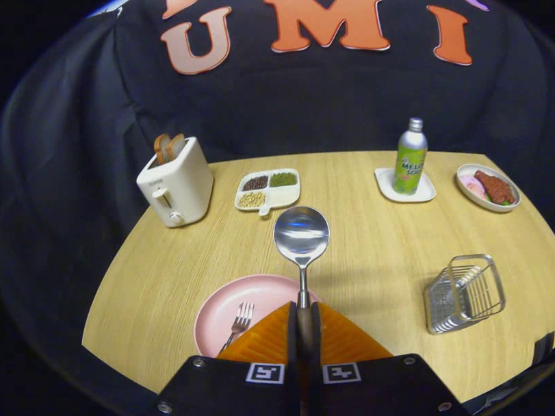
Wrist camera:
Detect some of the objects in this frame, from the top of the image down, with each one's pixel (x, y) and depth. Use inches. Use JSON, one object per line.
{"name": "bread slice", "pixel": [161, 142], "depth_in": 16.7}
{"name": "green bottle", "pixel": [412, 144], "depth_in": 15.5}
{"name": "bread slice", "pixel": [173, 149], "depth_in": 16.7}
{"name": "white toaster", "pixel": [179, 190], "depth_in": 16.8}
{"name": "white divided tray", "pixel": [278, 197], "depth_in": 20.6}
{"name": "pink plate", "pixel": [267, 293], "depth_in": 13.2}
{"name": "silver fork", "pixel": [245, 312], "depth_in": 12.2}

